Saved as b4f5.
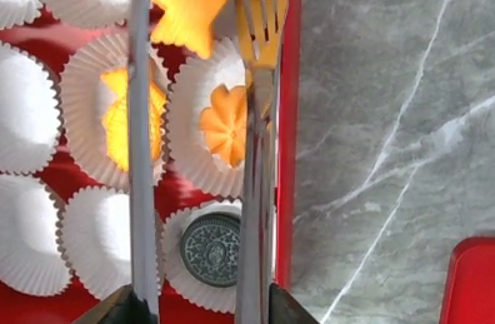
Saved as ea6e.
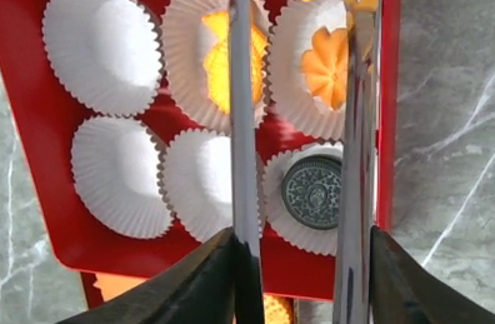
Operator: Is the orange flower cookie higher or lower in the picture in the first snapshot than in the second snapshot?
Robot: lower
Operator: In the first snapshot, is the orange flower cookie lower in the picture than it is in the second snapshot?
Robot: yes
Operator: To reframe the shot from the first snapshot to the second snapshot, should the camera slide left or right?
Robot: left
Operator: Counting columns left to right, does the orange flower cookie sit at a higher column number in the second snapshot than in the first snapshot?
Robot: yes
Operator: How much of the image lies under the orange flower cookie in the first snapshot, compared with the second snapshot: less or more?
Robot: less
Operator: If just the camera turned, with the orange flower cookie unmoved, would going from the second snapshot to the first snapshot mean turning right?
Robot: yes
